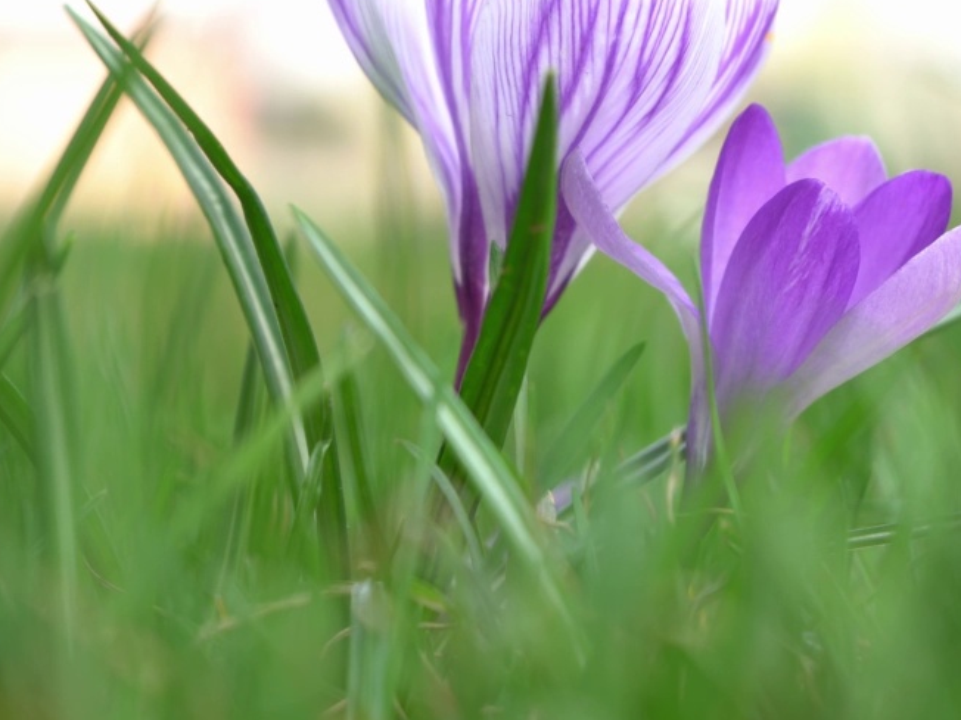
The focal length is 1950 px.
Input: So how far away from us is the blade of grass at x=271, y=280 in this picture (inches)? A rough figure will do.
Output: approximately 8 inches
